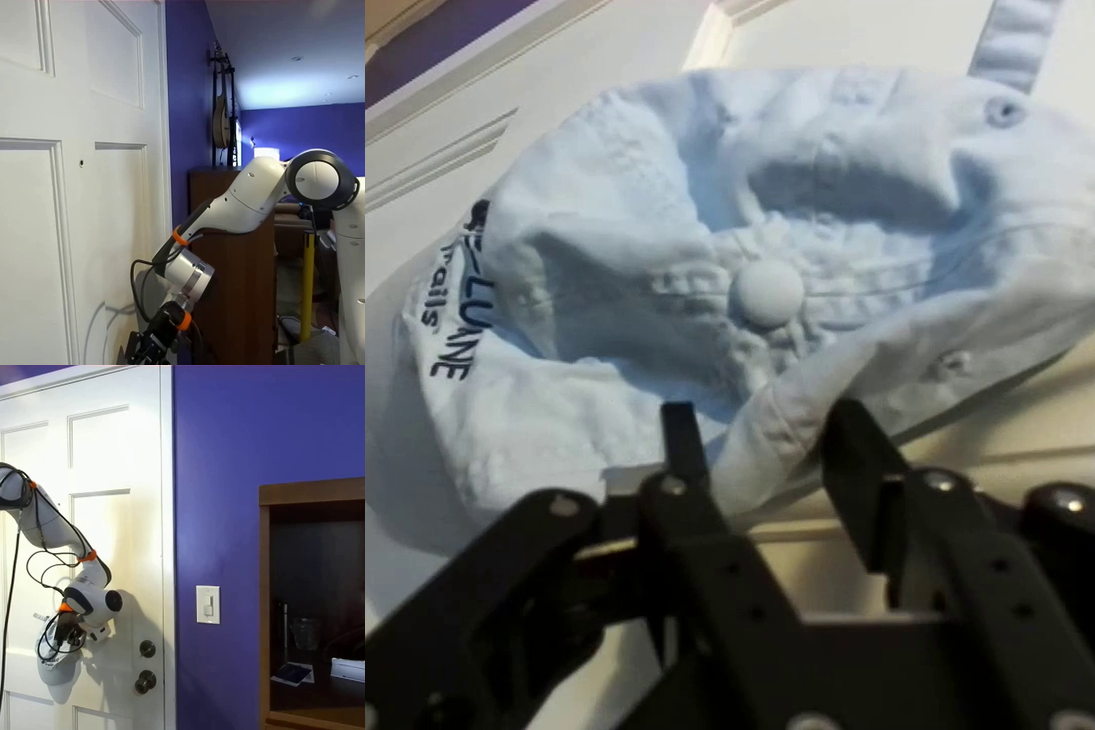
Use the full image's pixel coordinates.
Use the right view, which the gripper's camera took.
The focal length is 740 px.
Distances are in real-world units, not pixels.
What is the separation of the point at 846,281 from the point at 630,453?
0.210 feet

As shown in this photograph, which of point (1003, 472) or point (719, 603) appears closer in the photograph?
point (719, 603)

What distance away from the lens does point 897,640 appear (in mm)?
96

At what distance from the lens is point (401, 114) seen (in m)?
0.783

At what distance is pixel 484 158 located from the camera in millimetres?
563

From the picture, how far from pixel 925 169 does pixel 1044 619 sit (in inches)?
4.28

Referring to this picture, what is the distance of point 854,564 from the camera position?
200 mm

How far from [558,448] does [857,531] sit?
0.075 metres

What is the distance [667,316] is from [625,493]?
5.4cm

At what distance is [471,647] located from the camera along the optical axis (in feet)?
0.282

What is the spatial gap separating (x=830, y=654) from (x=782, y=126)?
13.6cm

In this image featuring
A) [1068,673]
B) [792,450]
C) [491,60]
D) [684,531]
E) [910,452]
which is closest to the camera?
[1068,673]

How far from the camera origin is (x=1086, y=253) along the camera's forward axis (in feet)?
0.523

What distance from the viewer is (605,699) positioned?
8.06 inches

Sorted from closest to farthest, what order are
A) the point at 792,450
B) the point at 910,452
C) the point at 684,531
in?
the point at 684,531 → the point at 792,450 → the point at 910,452

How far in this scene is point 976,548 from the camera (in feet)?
0.348

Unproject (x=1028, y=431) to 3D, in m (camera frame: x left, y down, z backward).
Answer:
(-0.069, 0.016, -0.186)

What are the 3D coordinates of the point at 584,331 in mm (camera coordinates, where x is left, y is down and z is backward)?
(39, -9, -197)

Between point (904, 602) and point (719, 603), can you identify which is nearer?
point (719, 603)

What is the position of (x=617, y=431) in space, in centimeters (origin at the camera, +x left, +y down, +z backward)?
(2.8, 1.7, -18.3)

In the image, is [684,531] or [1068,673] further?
[684,531]

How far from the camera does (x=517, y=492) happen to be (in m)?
0.176

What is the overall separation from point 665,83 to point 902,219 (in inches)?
3.34
